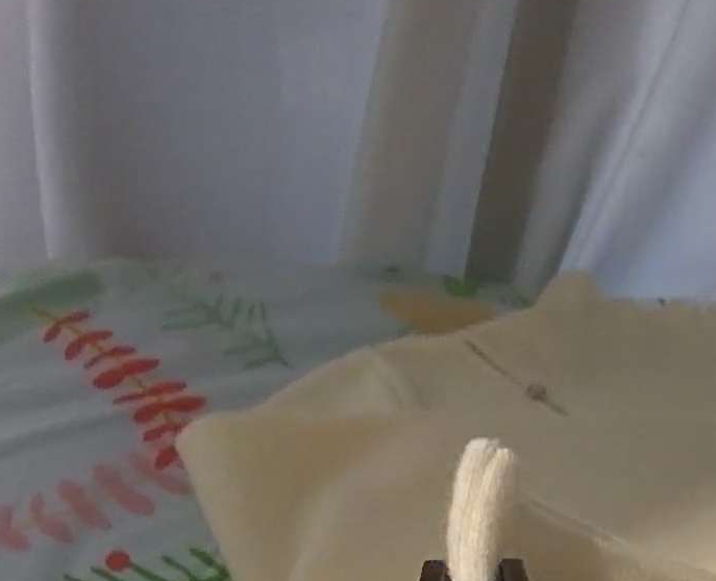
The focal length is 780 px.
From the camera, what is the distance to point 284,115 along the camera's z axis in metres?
0.419

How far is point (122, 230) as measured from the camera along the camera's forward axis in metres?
0.450

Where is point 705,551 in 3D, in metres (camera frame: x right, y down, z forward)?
(0.139, 0.104, 0.280)

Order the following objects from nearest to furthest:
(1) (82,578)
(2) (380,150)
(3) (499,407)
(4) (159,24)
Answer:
(1) (82,578) → (3) (499,407) → (4) (159,24) → (2) (380,150)

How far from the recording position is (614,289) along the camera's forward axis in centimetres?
50.3

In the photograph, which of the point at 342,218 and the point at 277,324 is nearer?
the point at 277,324

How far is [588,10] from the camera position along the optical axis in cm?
40.5

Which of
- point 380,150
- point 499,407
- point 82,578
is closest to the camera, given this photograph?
point 82,578

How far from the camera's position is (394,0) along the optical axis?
1.243ft

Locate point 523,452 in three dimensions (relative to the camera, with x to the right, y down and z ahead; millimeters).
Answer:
(71, 70, 327)

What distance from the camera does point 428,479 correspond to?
291mm

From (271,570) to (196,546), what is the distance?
0.037 meters

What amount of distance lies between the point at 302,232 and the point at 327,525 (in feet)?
0.741

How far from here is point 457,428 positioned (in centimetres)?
32.7

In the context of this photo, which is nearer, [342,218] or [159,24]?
[159,24]

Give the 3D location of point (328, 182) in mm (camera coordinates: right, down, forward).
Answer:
(-17, -61, 441)

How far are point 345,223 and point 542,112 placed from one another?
5.17 inches

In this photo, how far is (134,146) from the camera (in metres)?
0.425

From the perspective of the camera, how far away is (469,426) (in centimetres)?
33.4

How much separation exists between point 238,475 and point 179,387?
0.085 metres

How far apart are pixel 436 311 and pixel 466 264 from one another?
77 millimetres

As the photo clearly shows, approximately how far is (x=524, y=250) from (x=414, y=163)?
0.099m

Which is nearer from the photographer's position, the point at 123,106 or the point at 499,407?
the point at 499,407
